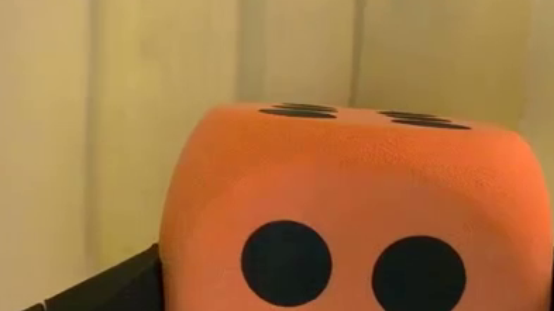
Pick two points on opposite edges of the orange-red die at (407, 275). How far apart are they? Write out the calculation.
Physical size: about 7.4 cm
Edges: (165, 275), (549, 275)
Size in pixels = 549 - 165 = 384 px
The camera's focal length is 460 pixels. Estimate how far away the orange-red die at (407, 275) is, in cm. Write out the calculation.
Distance = focal length * physical size / size in pixels = 460 * 7.4 / 384 = 8.9 cm
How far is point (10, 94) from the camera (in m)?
0.179
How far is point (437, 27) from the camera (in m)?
0.172
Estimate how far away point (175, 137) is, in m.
0.180
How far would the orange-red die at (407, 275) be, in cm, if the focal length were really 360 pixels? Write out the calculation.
Distance = focal length * physical size / size in pixels = 360 * 7.4 / 384 = 6.9 cm
